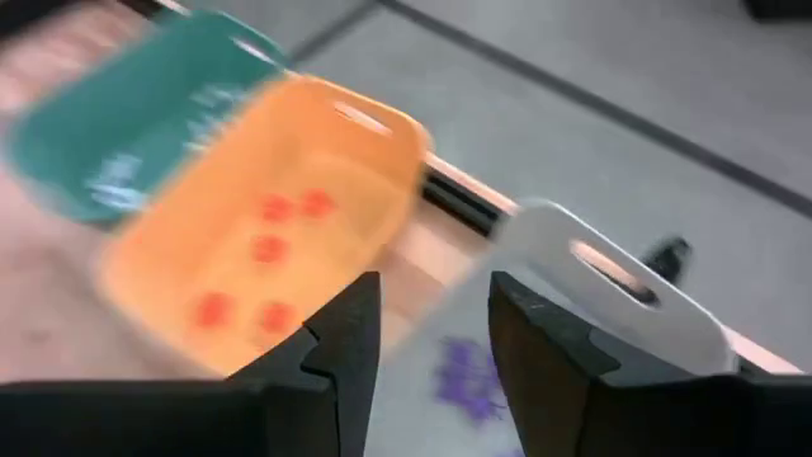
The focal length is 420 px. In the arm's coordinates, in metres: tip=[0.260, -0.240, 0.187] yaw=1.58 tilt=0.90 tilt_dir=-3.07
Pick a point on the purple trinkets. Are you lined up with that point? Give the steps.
Purple trinkets: at (464, 376)
Where the gripper would land if lowered straight down: (441, 405)
Gap right in the image ≈ 0.017 m
Gap up in the image ≈ 0.018 m
Image right, in the arm's axes = (cos(yaw), sin(yaw)) = (cos(1.58), sin(1.58)) = (-0.009, 1.000)
Image up, in the arm's axes = (-sin(yaw), cos(yaw)) = (-1.000, -0.009)
Move = gap right × image right + gap up × image up = 0.017 × (-0.009, 1.000) + 0.018 × (-1.000, -0.009) = (-0.018, 0.017) m
New position = tip + move = (0.260, -0.240) + (-0.018, 0.017) = (0.242, -0.223) m
Length of the move = √((-0.018)² + 0.017²) = 0.025 m
Lined up (within 0.02 m)? 0.025 ≥ 0.02, so no
